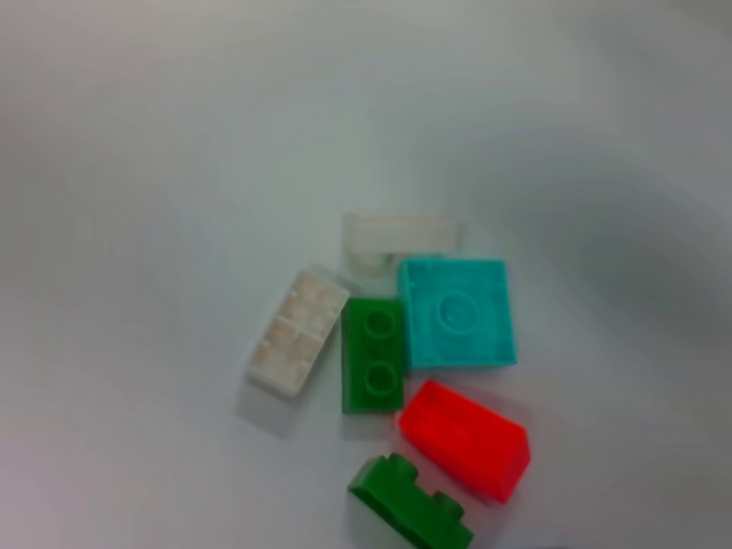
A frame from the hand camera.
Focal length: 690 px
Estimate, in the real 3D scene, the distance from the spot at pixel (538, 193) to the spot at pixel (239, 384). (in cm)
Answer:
11.4 cm
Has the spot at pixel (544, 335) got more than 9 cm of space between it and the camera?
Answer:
yep
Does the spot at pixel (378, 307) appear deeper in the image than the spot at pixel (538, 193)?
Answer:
nope
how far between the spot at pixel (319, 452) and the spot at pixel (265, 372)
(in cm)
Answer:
2.7 cm
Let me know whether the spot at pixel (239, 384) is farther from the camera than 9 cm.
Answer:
yep
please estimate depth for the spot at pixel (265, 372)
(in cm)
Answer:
18.1 cm
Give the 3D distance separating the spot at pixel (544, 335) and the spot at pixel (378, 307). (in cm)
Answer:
5.6 cm
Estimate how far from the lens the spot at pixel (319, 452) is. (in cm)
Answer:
18.7 cm
